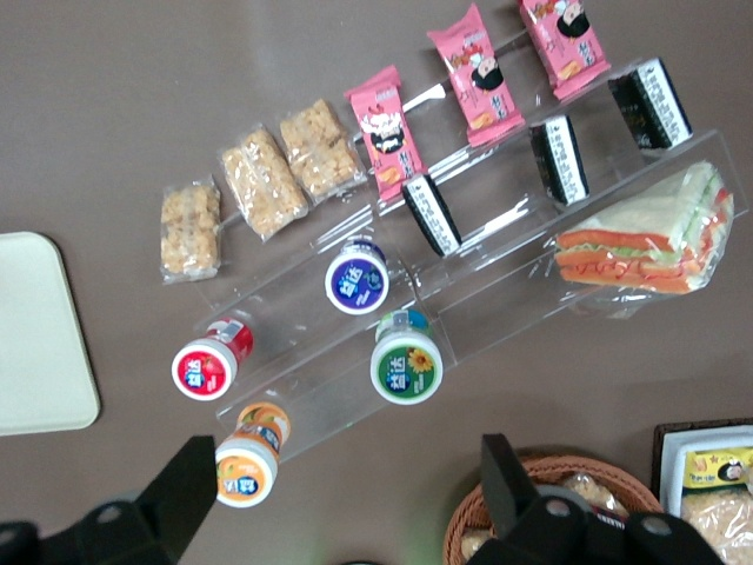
Q: How far must I translate sideways so my jaws align with the orange-lidded bottle near (250,460)?
A: Left: 9.7 centimetres
Q: How far is the orange-lidded bottle near (250,460) beyond where the jaws currently end, along the gripper axis?
A: About 19.2 centimetres
